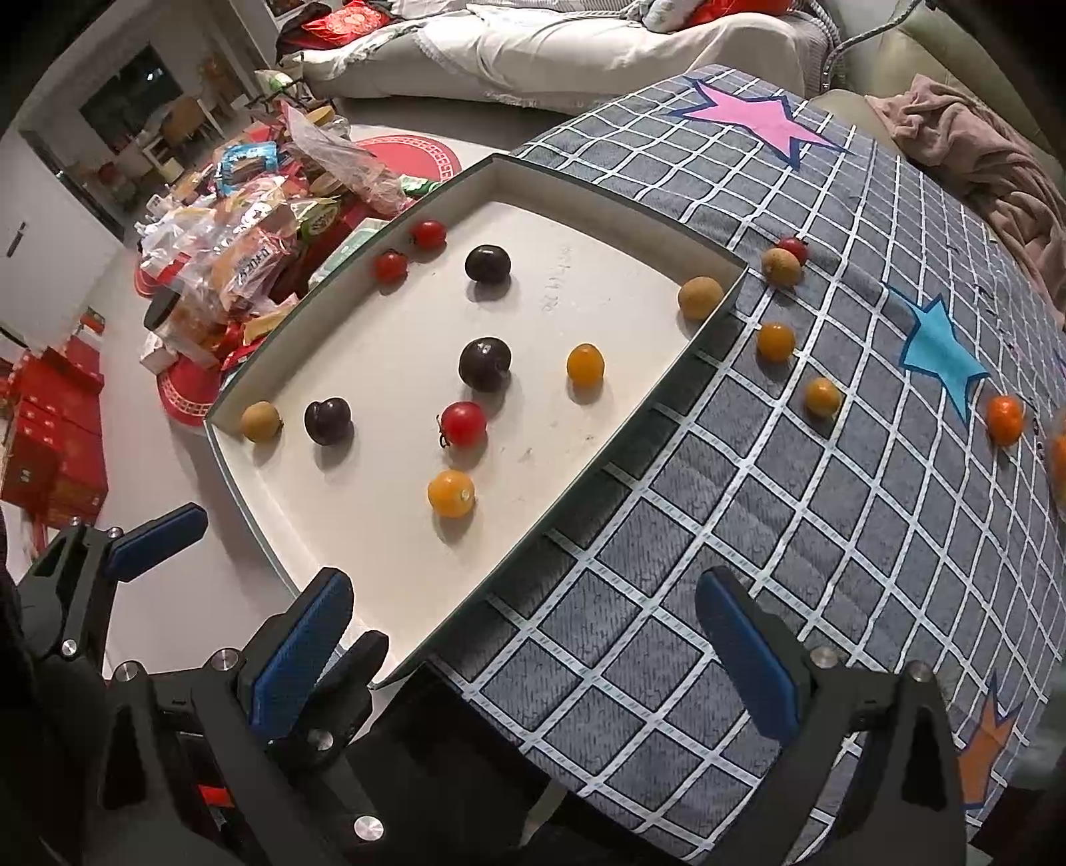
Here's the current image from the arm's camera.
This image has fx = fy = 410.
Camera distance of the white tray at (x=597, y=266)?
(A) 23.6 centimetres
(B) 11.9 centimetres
A
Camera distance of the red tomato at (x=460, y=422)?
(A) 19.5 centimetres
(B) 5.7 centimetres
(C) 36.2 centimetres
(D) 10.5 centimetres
A
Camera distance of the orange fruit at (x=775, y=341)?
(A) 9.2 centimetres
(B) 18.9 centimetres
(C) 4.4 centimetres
B
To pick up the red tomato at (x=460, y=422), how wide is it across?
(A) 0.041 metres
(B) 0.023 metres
B
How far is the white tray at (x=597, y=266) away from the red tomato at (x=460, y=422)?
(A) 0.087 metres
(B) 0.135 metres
B
